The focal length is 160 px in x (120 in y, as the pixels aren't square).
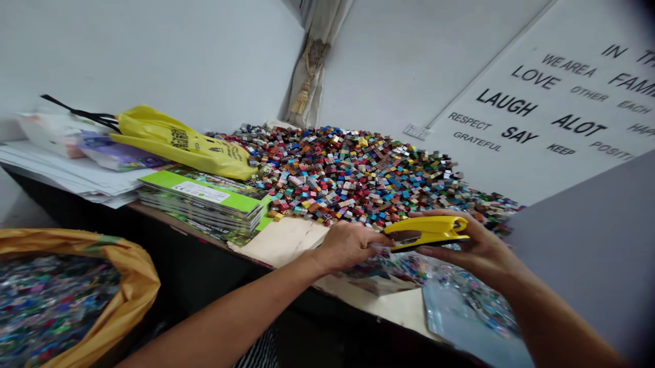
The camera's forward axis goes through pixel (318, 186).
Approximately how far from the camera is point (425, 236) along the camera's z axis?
21.8cm

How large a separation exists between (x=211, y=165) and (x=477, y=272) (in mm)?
580

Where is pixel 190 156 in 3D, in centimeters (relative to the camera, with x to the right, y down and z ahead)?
(-32.9, -10.1, 41.9)

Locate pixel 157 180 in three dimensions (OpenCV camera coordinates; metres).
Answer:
(-0.367, -0.016, 0.371)

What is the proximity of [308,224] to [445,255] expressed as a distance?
35.2cm

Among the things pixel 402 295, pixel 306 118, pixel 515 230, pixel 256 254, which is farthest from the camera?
pixel 306 118

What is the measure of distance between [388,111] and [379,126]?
0.435ft

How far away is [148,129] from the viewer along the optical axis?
1.323 ft

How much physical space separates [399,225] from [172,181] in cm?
49.6

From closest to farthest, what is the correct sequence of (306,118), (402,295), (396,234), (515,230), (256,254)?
(396,234) → (256,254) → (402,295) → (515,230) → (306,118)

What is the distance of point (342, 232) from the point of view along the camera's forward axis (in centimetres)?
25.7

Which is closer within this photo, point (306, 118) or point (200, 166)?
point (200, 166)

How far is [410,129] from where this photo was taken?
1.163 m

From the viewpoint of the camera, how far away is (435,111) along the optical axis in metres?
1.062

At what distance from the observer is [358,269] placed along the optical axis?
326mm

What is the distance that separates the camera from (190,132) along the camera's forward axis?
50.3 cm

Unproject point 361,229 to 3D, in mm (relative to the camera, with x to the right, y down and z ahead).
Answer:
(68, 91, 257)

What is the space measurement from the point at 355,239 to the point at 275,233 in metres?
0.250

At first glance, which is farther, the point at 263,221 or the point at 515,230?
the point at 515,230

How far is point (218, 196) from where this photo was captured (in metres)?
0.391

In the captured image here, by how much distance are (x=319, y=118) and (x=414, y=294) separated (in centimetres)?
136.5

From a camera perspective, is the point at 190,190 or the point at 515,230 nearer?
the point at 190,190

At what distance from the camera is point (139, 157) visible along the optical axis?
408 millimetres
